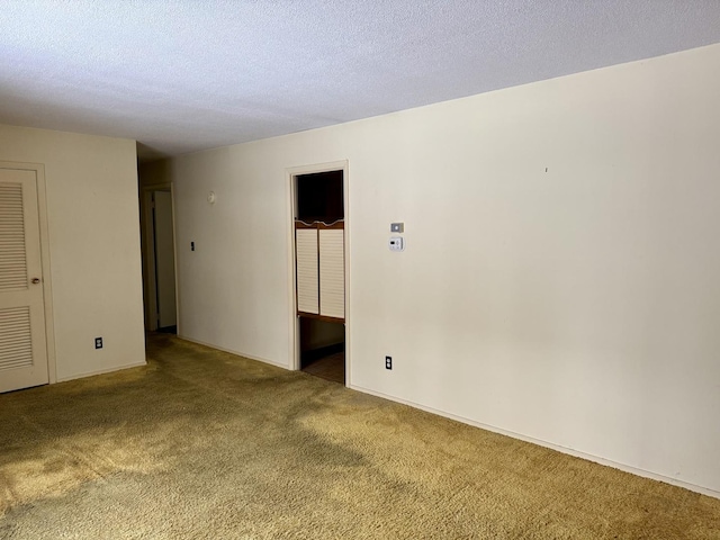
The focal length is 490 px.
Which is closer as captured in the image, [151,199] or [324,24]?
[324,24]

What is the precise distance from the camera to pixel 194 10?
1961 millimetres

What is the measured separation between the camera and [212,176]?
18.3 feet

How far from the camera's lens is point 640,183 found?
105 inches

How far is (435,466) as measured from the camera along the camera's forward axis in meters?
2.88

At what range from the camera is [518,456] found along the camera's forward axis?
9.83ft

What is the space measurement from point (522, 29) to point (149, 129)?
11.3 feet

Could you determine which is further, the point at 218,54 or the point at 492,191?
the point at 492,191

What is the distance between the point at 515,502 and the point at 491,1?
2336 mm

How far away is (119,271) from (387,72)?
3.57 metres

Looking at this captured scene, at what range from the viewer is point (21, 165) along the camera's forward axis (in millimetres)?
4285

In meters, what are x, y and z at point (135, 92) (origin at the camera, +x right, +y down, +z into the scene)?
(-1.45, -1.15, 3.15)

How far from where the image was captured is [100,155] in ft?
15.6

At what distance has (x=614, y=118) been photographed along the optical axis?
9.02 ft

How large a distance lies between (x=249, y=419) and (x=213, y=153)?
320 cm

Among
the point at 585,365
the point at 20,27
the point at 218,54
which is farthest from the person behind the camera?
the point at 585,365

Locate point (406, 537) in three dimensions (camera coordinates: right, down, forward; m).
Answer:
(0.21, 1.21, 2.21)

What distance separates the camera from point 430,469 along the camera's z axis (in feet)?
9.31

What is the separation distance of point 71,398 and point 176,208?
9.06 feet

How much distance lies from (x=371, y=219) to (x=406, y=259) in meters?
0.49

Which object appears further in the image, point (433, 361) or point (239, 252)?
point (239, 252)

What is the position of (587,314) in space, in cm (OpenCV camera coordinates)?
(135, 26, 289)

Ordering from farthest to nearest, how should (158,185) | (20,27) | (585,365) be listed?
(158,185) > (585,365) > (20,27)
